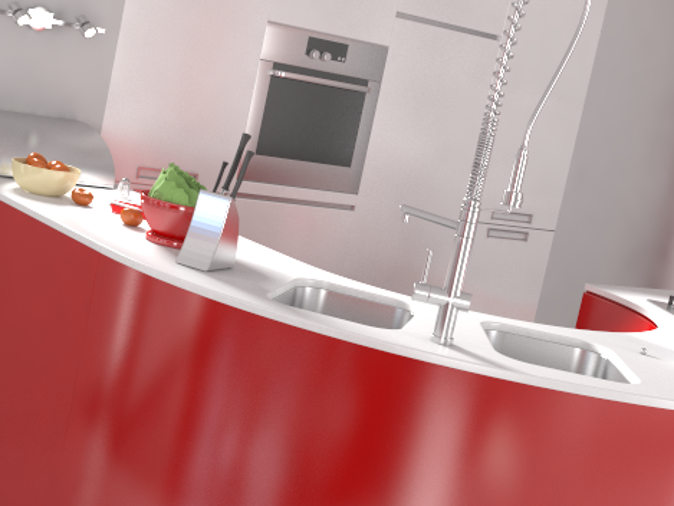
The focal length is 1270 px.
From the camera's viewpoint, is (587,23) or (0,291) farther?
(587,23)

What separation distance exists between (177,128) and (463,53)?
1382mm

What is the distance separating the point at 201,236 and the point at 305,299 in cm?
34

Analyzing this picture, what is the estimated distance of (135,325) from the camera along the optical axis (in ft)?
9.61

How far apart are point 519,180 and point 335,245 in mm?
2360

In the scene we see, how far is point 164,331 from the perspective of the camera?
2868 mm

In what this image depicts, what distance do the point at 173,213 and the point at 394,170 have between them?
215cm

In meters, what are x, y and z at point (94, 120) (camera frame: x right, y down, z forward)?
(-0.83, -0.45, 4.29)

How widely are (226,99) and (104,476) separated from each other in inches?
76.8

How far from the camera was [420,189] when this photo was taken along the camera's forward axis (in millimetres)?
5306

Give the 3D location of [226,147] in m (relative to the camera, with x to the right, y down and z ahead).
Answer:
(-0.41, -0.39, 4.65)

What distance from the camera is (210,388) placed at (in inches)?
110

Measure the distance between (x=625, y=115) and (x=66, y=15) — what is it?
2.91 metres

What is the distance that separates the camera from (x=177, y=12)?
439cm

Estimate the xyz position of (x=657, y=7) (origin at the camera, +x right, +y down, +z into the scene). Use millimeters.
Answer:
(1468, -1129, 5948)

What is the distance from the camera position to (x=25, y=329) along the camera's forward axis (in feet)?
10.9

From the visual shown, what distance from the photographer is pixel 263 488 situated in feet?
9.04

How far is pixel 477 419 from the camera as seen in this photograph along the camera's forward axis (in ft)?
8.69

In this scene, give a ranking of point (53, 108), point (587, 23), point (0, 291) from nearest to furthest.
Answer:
point (0, 291) → point (53, 108) → point (587, 23)

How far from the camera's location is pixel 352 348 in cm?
267

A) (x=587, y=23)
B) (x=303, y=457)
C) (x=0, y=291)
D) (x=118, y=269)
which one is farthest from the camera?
(x=587, y=23)

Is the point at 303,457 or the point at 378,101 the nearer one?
the point at 303,457
